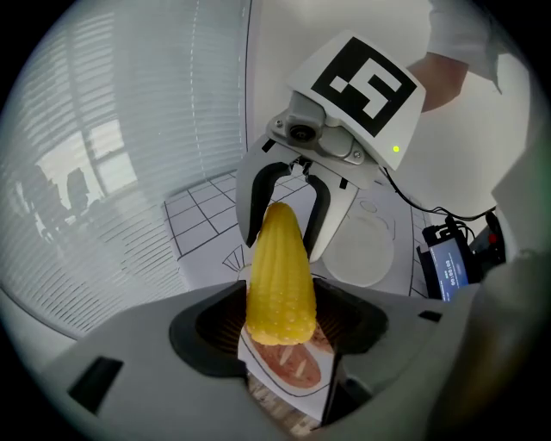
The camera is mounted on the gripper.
Question: Quick one: depth of the spot at pixel (317,142)? (Unit: centimeters) Digits only.
Answer: 8.2

Question: How far into the scene is the plate at pixel (362,253), counting from the camera? (Unit: centimeters) Digits only.
Answer: 18.2

Question: How far from the plate at pixel (362,253) is the spot at pixel (317,142)? (Unit: centimeters) Digits only.
Answer: 18.3

Question: What's the depth of the spot at pixel (199,290) in this frame? (Unit: centimeters) Digits only.
Answer: 6.2

Question: Camera distance of the spot at pixel (281,277)? (Unit: centimeters) Digits only.
Answer: 8.5

Question: What's the camera's distance to the spot at pixel (219,244)? (Unit: centimeters) Digits only.
Answer: 19.7

